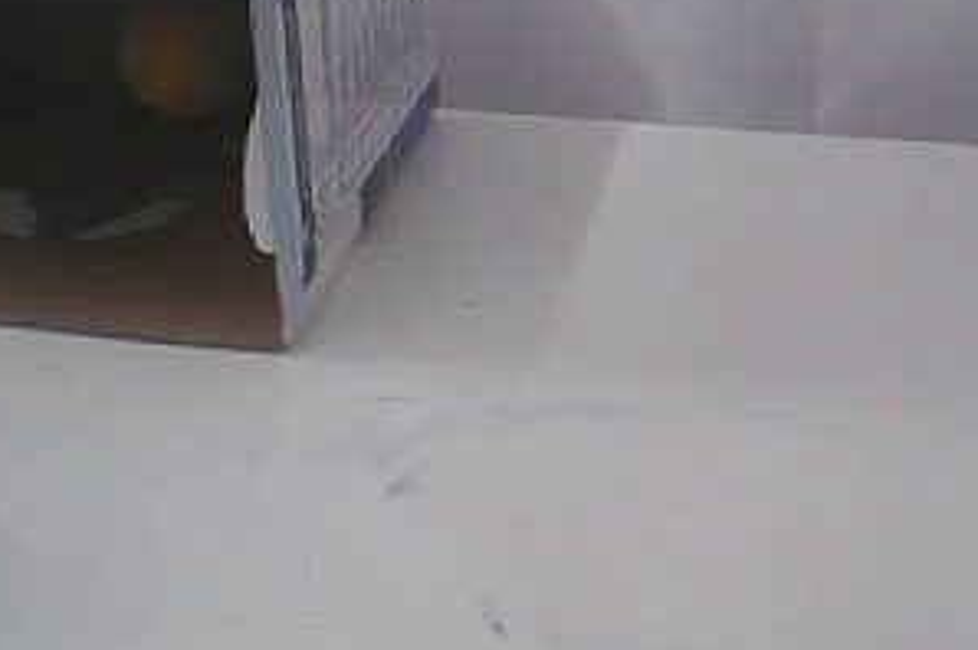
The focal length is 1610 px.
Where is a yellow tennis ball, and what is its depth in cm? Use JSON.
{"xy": [182, 57], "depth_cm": 63.4}
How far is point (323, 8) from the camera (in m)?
0.513
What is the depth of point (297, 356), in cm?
51.7
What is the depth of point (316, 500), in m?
0.449
